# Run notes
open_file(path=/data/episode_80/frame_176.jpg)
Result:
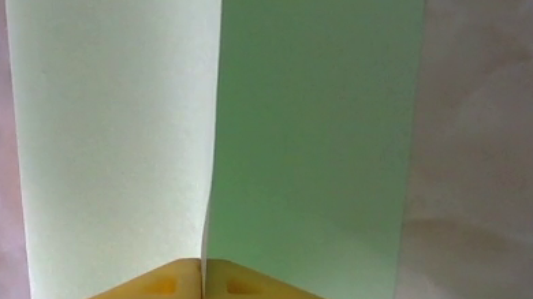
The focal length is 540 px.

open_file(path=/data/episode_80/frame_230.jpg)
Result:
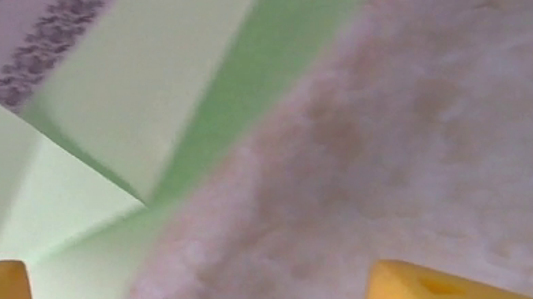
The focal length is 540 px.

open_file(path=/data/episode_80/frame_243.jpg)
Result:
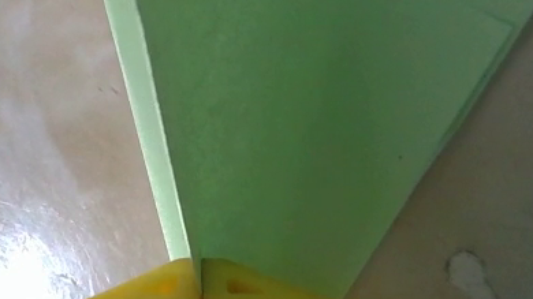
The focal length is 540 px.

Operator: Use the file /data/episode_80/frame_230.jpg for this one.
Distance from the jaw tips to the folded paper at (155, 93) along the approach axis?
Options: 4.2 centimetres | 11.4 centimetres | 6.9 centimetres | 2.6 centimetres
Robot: 6.9 centimetres
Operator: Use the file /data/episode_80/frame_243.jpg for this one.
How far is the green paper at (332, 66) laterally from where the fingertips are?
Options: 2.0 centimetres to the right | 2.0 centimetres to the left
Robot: 2.0 centimetres to the right
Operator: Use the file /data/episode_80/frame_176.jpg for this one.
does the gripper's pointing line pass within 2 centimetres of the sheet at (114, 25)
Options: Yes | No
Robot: No
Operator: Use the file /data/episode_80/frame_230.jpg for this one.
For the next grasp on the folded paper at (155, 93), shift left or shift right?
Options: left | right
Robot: left
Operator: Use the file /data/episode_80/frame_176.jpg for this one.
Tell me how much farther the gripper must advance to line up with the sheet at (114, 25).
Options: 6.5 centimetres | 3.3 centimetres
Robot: 6.5 centimetres
